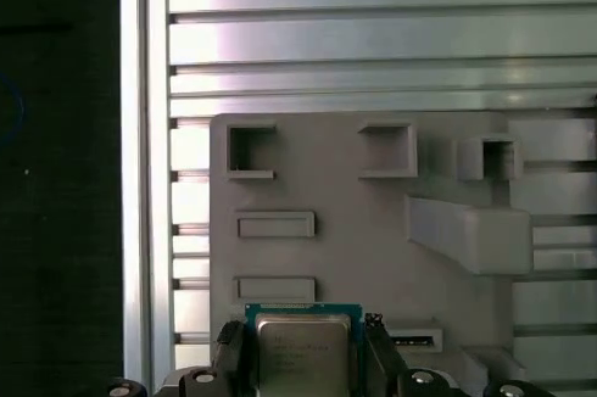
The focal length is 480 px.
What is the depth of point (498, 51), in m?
0.36
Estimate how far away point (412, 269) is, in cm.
34.7
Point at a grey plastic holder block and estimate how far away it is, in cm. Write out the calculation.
Pixel: (255, 224)
Edges: (236, 225), (314, 223)
Span in the image = √((314 - 236)² + (225 - 223)²) = 78 px
True span ≈ 5.5 cm
Depth = focal length × true span / span in the image = 480 × 5.5 / 78 = 33.8 cm
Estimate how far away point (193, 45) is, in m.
0.36
